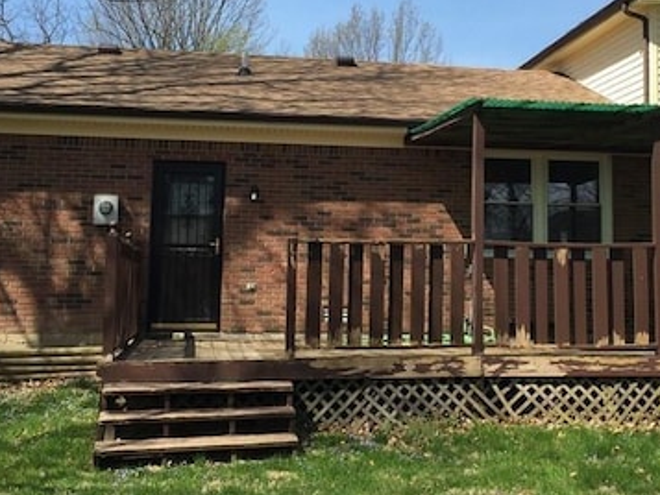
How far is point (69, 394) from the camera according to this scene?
31.2 feet

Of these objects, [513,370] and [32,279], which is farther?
[32,279]

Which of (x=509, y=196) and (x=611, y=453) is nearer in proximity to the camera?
(x=611, y=453)

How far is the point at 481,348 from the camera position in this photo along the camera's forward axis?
28.0 feet

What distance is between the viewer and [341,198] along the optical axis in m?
11.1

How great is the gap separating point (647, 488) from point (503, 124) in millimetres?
4387

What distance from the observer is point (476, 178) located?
8.55 metres

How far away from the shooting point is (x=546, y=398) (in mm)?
8643

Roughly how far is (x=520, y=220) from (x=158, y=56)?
6.23 m

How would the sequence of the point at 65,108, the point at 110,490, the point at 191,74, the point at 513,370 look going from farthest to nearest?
the point at 191,74, the point at 65,108, the point at 513,370, the point at 110,490

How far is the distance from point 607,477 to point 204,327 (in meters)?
5.42

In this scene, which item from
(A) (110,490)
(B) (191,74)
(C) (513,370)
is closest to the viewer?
(A) (110,490)

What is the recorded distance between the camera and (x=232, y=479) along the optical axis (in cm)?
685

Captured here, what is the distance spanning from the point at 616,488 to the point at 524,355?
6.87ft

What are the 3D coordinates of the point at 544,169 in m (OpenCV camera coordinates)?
(2.75, -1.00, 11.54)

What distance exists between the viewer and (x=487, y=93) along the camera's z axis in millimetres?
12631

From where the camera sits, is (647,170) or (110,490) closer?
(110,490)

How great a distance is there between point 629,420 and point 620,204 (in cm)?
384

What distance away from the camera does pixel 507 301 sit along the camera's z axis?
29.0 feet

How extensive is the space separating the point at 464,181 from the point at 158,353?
448 cm

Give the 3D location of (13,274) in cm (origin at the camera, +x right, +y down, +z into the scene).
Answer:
(-356, 29, 1064)

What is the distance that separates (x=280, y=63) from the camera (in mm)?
13941

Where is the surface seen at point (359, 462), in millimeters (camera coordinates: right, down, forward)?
(237, 1659, 7242)
